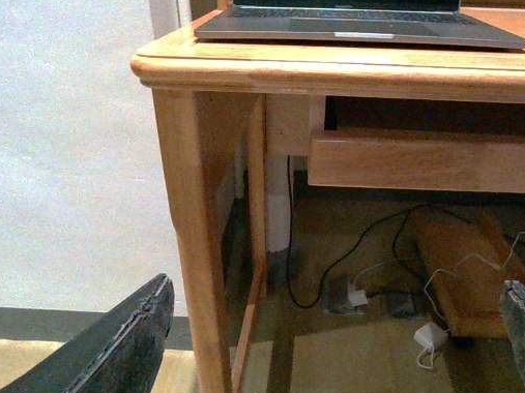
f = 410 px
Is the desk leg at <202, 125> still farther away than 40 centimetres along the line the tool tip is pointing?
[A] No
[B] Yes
A
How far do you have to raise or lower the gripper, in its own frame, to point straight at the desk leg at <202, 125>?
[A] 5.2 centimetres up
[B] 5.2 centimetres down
B
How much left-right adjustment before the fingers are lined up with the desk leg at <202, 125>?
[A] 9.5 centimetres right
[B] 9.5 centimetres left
B
